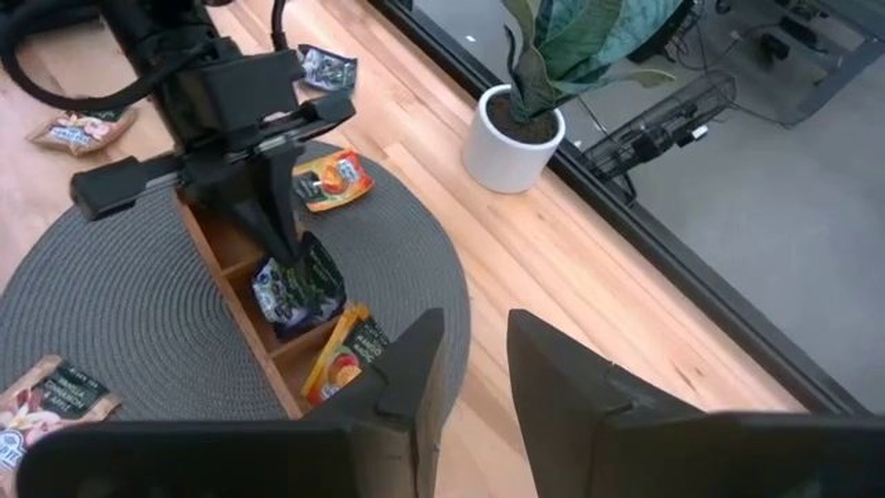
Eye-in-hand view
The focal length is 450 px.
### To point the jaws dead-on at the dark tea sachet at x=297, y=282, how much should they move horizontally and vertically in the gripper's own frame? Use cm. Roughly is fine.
12 centimetres to the left and 9 centimetres down

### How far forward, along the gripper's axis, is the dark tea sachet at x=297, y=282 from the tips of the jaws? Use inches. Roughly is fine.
9 inches

